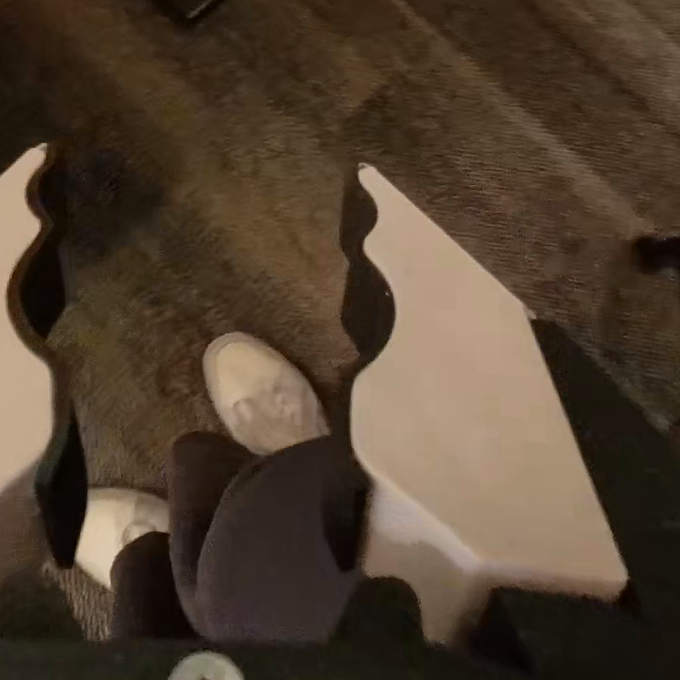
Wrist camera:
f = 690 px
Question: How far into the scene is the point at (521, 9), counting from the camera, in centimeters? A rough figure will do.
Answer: About 98 centimeters

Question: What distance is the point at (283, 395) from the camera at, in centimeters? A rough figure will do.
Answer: About 79 centimeters

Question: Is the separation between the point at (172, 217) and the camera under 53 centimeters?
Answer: No

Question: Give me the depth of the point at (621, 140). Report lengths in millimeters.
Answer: About 1001 millimeters

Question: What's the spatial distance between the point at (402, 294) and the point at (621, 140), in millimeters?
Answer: About 1015 millimeters

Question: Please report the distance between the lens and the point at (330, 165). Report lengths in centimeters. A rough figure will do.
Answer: About 89 centimeters

